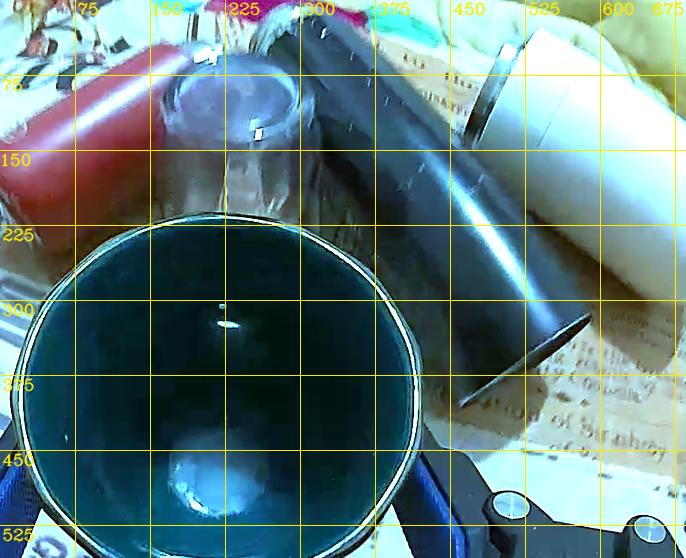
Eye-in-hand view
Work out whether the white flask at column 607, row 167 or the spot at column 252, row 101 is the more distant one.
the white flask at column 607, row 167
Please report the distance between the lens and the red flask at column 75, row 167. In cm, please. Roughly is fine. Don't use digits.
eighteen centimetres
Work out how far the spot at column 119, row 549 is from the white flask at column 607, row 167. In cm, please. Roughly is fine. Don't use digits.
twenty-two centimetres
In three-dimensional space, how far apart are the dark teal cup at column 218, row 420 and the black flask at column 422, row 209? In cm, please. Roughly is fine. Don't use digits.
ten centimetres
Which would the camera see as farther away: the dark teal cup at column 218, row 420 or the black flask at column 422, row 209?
the black flask
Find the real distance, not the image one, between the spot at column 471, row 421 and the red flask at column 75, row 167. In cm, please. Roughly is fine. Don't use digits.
nineteen centimetres
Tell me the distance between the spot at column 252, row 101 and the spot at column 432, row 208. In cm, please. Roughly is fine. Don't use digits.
seven centimetres
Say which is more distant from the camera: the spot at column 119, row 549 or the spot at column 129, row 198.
the spot at column 129, row 198
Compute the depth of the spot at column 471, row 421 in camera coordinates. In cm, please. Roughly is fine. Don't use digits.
twenty centimetres
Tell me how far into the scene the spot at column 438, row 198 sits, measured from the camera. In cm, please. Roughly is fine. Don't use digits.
eighteen centimetres
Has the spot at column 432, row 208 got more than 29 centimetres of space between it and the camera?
no
